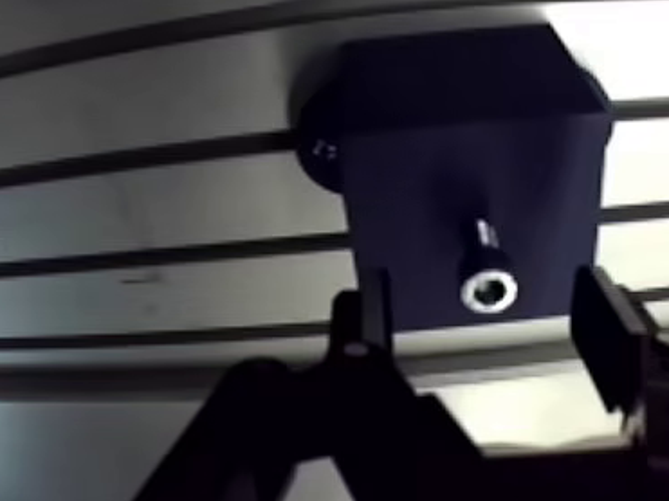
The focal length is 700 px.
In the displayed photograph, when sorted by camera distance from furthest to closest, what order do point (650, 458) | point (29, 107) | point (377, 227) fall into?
1. point (29, 107)
2. point (377, 227)
3. point (650, 458)

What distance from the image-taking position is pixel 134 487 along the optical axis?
1.337 ft

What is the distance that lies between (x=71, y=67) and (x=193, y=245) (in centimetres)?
9.7

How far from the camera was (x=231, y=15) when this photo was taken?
23.9 centimetres

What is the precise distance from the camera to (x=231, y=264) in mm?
301

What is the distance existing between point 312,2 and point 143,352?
19.9 cm

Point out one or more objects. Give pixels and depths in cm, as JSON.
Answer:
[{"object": "dark blue block", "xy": [467, 148], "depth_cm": 18.2}]

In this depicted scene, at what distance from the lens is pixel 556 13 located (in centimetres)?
22.5

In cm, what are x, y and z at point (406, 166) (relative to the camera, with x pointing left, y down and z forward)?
(-1.9, -2.3, 18.5)

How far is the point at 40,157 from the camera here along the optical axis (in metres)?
0.270

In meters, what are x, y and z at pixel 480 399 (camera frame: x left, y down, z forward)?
(-0.073, 0.075, 0.337)

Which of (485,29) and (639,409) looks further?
(485,29)

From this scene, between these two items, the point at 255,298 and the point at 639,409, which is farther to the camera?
the point at 255,298

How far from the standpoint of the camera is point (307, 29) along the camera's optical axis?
0.235 meters

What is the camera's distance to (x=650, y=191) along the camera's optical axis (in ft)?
0.883

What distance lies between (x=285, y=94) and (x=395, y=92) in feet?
0.214

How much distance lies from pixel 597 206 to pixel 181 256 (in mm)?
184

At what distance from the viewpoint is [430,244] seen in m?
0.201
